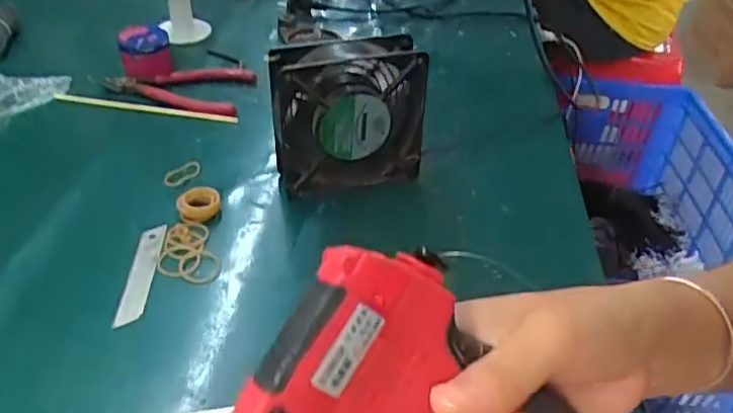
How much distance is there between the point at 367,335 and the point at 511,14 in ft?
2.188

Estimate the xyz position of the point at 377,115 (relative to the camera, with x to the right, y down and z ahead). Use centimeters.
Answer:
(0.9, -7.3, 50.8)

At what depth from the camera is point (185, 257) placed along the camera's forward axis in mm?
471

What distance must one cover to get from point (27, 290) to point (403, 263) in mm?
333

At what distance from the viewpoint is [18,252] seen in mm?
474

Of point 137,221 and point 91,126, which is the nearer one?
point 137,221

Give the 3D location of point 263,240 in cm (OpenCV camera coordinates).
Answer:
(-7.9, 2.6, 48.7)

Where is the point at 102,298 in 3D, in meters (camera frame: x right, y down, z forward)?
(-0.184, 0.064, 0.440)

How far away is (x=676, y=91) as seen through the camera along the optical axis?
1.307 metres

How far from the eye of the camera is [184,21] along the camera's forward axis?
77.6cm

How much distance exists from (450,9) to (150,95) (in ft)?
1.383

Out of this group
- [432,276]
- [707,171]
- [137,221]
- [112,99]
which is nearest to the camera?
[432,276]

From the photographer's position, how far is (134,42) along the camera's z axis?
0.651 meters

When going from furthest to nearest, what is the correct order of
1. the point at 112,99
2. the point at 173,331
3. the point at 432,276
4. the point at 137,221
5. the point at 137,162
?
the point at 112,99 → the point at 137,162 → the point at 137,221 → the point at 173,331 → the point at 432,276

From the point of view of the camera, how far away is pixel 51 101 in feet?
2.060

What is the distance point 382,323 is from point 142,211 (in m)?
0.341

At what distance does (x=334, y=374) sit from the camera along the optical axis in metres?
0.222

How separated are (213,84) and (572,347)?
1.713 ft

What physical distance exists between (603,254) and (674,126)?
313mm

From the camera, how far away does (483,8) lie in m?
0.827

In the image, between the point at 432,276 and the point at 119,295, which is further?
the point at 119,295

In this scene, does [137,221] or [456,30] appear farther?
[456,30]

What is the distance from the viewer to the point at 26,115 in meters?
0.608
